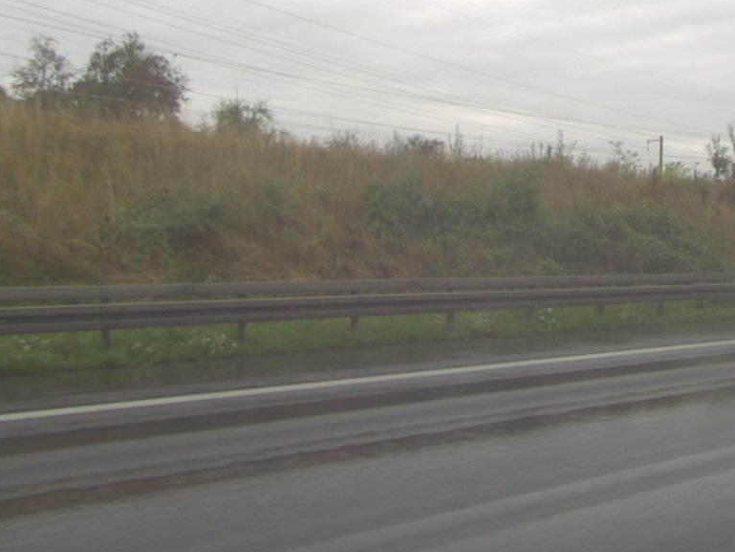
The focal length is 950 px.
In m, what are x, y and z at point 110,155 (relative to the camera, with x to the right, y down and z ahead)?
(-5.05, -2.29, 19.04)

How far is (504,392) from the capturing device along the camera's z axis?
29.7 feet

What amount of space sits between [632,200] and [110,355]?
2050 centimetres

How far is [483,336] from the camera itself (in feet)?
51.2

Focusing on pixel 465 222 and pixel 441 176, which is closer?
pixel 465 222

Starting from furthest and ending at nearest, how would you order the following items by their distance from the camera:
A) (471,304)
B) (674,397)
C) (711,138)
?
(711,138)
(471,304)
(674,397)

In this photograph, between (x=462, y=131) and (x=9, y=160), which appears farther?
(x=462, y=131)

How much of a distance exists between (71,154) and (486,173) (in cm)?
968

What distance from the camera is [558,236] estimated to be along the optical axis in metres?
23.3

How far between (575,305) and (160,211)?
783 centimetres

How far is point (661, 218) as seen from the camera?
2759 cm

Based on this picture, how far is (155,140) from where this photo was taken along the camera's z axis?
20.6 meters

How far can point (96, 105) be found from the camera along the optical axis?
840 inches

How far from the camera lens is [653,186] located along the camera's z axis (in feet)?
103

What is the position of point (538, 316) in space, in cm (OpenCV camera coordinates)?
(310, 69, 1689)

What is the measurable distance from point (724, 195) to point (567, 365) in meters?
24.7

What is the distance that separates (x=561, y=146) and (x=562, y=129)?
55 cm

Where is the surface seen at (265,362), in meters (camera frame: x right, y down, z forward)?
(-1.39, 1.14, 13.30)

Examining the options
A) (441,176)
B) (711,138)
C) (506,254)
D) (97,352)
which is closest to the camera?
(97,352)

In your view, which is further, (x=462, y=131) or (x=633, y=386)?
(x=462, y=131)

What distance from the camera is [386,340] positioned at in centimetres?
1445

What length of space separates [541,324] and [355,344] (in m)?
3.99

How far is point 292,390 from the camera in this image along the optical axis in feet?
30.9
